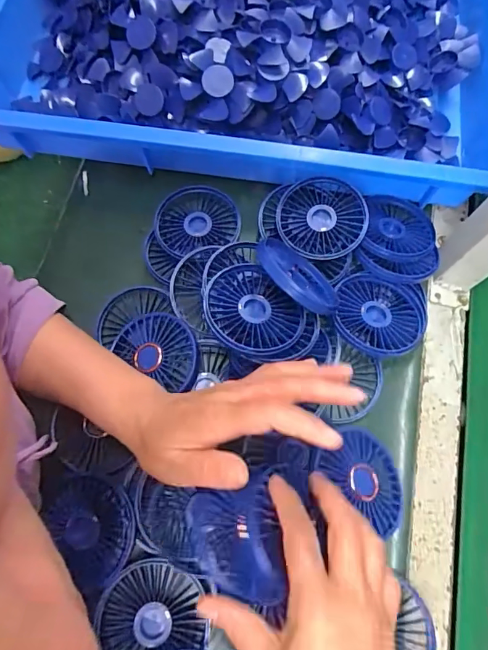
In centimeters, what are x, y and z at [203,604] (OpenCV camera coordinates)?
(-2.6, 17.6, 30.5)

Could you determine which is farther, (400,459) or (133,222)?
(133,222)

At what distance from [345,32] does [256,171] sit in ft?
0.567

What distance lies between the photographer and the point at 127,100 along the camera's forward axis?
450mm

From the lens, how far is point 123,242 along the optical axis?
49.0 cm

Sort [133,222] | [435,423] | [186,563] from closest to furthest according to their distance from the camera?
[186,563]
[435,423]
[133,222]

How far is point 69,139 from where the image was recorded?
0.445 metres

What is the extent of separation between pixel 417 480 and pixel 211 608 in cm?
21.1

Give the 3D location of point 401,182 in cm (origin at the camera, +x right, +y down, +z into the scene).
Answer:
(15.5, -14.0, 43.0)

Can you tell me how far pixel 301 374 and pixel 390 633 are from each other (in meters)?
0.158

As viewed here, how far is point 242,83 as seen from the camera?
1.357ft

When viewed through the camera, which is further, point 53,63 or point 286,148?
point 53,63

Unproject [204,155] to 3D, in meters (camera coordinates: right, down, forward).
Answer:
(-0.040, -0.171, 0.437)

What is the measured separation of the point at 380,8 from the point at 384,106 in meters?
0.140

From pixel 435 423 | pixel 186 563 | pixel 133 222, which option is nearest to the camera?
pixel 186 563

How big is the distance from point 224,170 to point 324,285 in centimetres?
17.2

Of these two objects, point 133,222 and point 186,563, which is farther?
point 133,222

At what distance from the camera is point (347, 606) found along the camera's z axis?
0.277 m

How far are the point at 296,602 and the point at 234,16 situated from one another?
51.6 centimetres

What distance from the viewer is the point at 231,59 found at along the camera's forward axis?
1.383 ft

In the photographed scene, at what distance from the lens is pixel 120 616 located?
1.273 ft

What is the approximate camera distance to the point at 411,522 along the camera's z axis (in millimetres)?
401

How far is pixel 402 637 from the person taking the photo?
383mm
